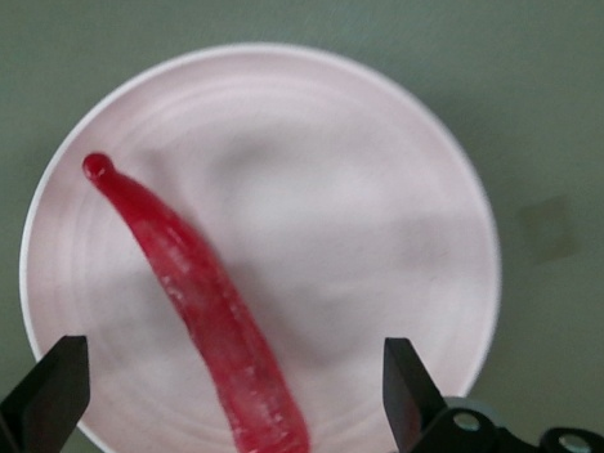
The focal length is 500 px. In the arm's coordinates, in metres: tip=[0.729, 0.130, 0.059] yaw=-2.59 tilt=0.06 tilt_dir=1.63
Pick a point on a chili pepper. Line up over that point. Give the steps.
Chili pepper: pixel (202, 310)
Where the gripper would land: (250, 277)
Error right in the picture: about -0.018 m
Error up in the picture: about -0.006 m
Picture right, in the arm's axes = (cos(yaw), sin(yaw)) = (cos(-2.59), sin(-2.59)) = (-0.852, -0.524)
Picture up, in the arm's axes = (-sin(yaw), cos(yaw)) = (0.524, -0.852)
Move = error right * picture right + error up * picture up = -0.018 * (-0.852, -0.524) + (-0.006) * (0.524, -0.852) = (0.012, 0.015) m
Target = tip + move = (0.729, 0.130) + (0.012, 0.015) = (0.741, 0.145) m
Length of the move = sqrt(0.012^2 + 0.015^2) = 0.019 m
Lined up to begin with (within 0.02 m)? 0.019 < 0.02, so yes
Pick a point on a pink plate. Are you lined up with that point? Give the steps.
Pink plate: pixel (368, 169)
Where the gripper would land: (250, 277)
Error right in the picture: about 0.054 m
Error up in the picture: about 0.049 m
Picture right, in the arm's axes = (cos(yaw), sin(yaw)) = (cos(-2.59), sin(-2.59)) = (-0.852, -0.524)
Picture up, in the arm's axes = (-sin(yaw), cos(yaw)) = (0.524, -0.852)
Move = error right * picture right + error up * picture up = 0.054 * (-0.852, -0.524) + 0.049 * (0.524, -0.852) = (-0.020, -0.070) m
Target = tip + move = (0.729, 0.130) + (-0.020, -0.070) = (0.709, 0.060) m
Length of the move = sqrt((-0.020)^2 + (-0.070)^2) = 0.073 m
Lined up (within 0.02 m)? 0.073 >= 0.02, so no
